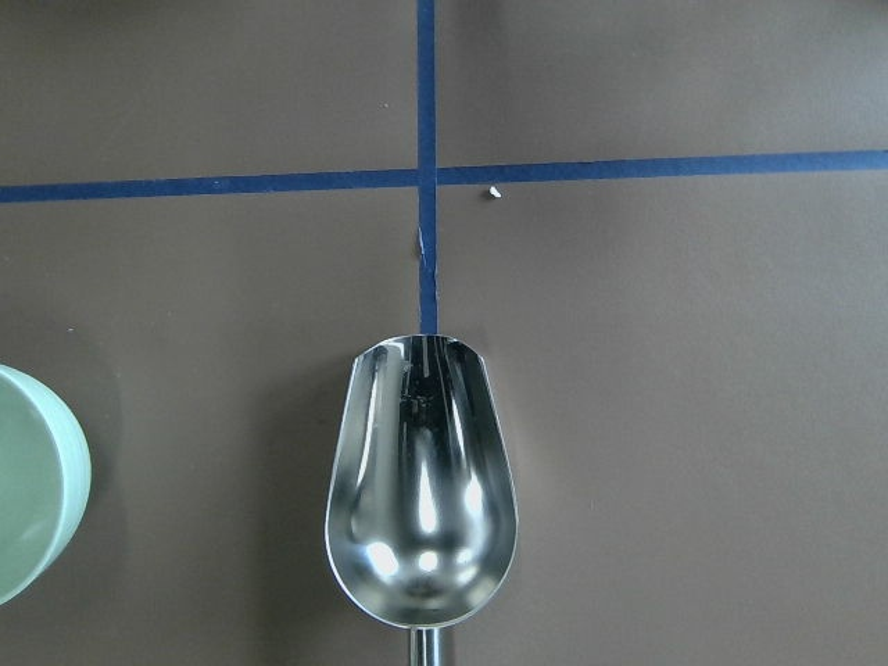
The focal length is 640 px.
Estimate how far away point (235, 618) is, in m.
0.37
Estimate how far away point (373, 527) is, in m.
0.34
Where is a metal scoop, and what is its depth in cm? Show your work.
Pixel: (421, 505)
Edge pixels: (329, 500), (514, 500)
Size in the image = 514 − 329 = 185 px
Physical size ≈ 9.6 cm
Distance = focal length × physical size / size in the image = 640 × 9.6 / 185 = 33.2 cm
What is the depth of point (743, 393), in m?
0.35
